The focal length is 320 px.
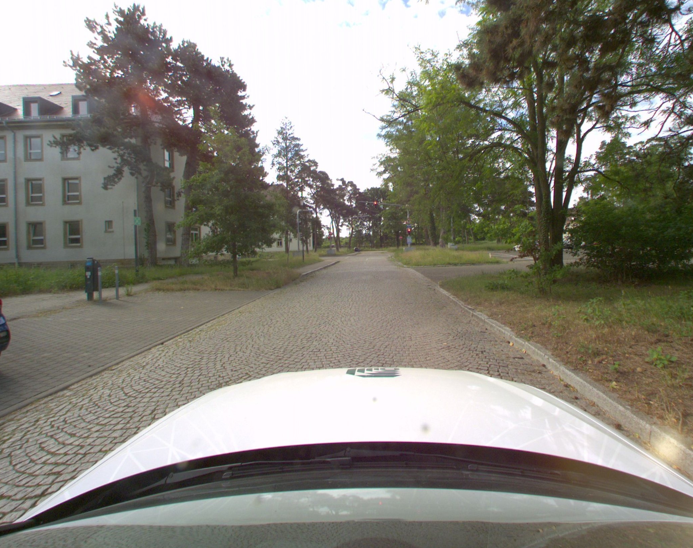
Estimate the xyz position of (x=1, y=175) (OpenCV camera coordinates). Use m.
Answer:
(-27.52, -7.93, 27.48)

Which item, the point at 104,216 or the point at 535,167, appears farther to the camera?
the point at 104,216

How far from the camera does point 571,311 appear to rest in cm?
523

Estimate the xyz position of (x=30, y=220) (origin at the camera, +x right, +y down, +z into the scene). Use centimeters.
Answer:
(-2517, -437, 2758)

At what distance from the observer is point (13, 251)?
2793cm

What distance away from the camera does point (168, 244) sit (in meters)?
31.0

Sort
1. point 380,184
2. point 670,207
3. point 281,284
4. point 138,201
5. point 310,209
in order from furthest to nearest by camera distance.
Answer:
1. point 310,209
2. point 138,201
3. point 281,284
4. point 380,184
5. point 670,207

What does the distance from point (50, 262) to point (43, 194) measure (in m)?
5.33

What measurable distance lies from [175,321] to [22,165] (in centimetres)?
3066

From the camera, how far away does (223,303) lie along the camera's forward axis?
10.6m

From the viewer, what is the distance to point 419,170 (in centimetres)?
1019

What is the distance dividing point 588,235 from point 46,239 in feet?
118

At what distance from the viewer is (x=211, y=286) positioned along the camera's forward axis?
13.6m

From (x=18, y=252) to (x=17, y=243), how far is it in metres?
0.71

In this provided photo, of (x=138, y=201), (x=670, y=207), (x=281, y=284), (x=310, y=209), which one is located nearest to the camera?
(x=670, y=207)

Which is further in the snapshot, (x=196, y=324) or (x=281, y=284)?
(x=281, y=284)

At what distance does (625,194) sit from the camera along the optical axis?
980cm

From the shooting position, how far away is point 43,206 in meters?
27.4

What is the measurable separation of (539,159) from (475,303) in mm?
4711

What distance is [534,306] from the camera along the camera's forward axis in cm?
574

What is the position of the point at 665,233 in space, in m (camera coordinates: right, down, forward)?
(7.71, -0.96, 7.26)

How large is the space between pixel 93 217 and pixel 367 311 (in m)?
28.9
